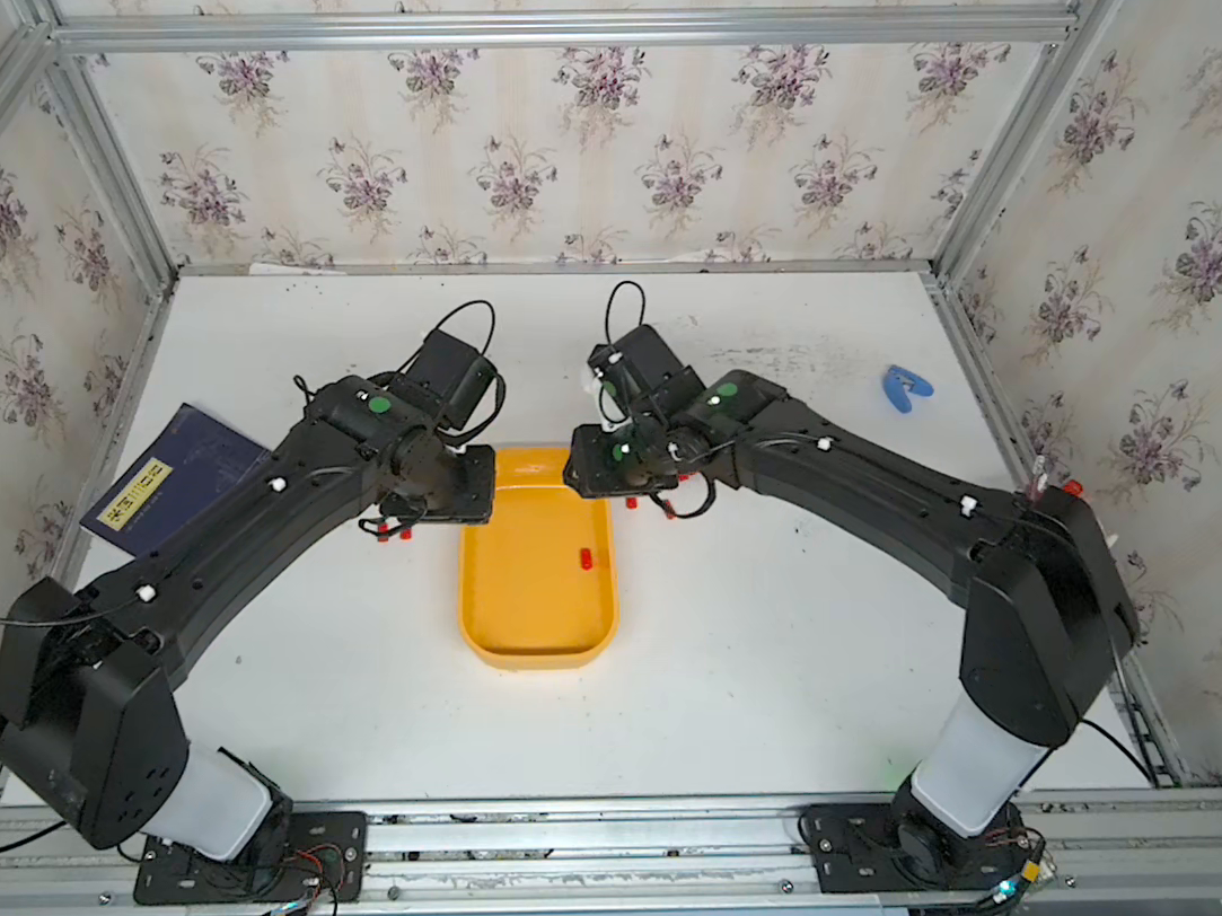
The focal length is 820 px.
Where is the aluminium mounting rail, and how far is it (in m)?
(1124, 851), 0.765 m
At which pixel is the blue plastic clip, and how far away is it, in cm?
(900, 384), 108.3 cm
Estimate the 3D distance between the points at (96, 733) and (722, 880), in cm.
58.2
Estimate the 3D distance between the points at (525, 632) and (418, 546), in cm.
15.6
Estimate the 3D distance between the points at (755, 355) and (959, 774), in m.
0.613
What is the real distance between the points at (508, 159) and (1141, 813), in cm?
99.9
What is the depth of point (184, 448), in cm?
101.0
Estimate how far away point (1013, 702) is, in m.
0.479
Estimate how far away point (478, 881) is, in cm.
73.8
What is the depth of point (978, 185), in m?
1.158
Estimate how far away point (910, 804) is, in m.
0.663
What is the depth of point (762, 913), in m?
0.725
